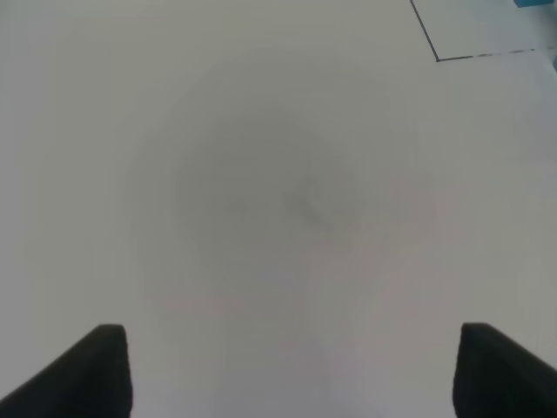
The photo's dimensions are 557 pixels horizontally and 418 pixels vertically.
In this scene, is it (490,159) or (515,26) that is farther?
(515,26)

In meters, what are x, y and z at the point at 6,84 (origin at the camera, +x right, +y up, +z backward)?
(-0.257, 0.118, -0.495)

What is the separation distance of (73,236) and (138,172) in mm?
74

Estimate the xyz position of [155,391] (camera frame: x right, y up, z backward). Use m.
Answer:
(-0.082, -0.114, -0.340)

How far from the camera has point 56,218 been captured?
0.412m

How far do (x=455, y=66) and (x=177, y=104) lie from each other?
0.892 ft

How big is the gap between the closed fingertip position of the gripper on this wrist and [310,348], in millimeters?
243

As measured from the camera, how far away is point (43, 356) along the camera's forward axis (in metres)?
0.350

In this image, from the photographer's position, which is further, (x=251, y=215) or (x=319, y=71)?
(x=319, y=71)

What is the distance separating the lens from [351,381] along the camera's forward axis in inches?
13.64

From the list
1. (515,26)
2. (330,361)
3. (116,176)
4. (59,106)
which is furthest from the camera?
(515,26)

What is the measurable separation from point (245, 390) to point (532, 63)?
41.8cm

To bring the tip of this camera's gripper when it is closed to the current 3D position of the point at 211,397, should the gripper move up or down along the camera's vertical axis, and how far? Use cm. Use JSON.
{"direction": "down", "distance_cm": 8.8}

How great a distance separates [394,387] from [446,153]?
211mm

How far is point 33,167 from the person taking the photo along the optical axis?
0.440m

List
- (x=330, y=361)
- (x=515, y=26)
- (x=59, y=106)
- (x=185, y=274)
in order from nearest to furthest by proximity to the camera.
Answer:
(x=330, y=361) → (x=185, y=274) → (x=59, y=106) → (x=515, y=26)

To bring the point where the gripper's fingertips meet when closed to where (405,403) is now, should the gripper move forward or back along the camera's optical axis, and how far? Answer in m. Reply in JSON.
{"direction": "forward", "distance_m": 0.216}

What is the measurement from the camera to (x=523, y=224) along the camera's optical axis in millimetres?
419

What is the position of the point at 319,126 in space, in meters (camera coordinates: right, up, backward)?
(0.033, 0.077, -0.474)

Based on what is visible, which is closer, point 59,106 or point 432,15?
point 59,106

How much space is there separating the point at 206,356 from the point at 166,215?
12.0cm

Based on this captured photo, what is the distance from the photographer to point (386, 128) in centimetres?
47.4

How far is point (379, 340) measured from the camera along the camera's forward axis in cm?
36.3

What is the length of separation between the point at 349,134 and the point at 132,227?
20.2 cm

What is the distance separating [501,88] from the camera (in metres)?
0.505

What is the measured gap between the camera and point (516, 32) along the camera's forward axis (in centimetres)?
55.2

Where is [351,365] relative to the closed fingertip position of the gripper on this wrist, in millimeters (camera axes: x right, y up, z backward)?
(42, -72, -229)
